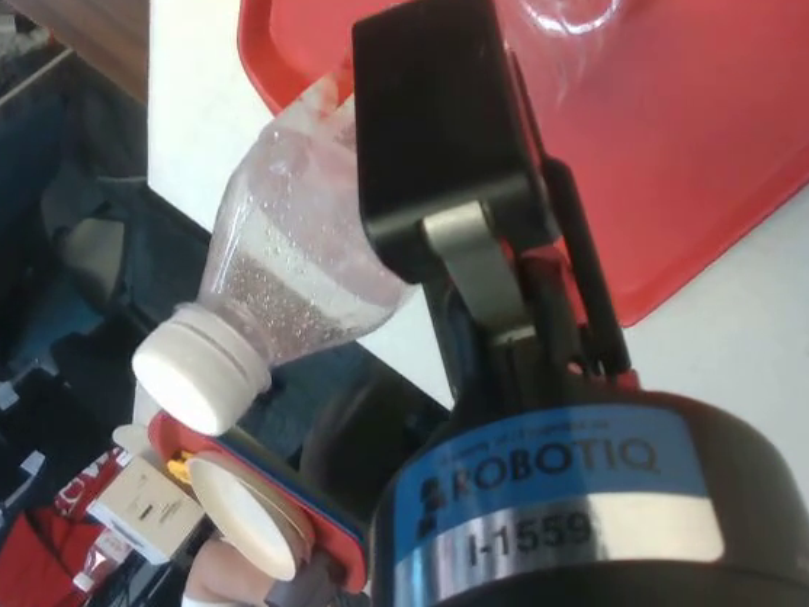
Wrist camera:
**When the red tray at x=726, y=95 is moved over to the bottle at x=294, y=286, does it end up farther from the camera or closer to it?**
closer

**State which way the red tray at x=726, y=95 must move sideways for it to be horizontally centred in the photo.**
left

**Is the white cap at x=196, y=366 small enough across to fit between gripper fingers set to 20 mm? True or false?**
False.

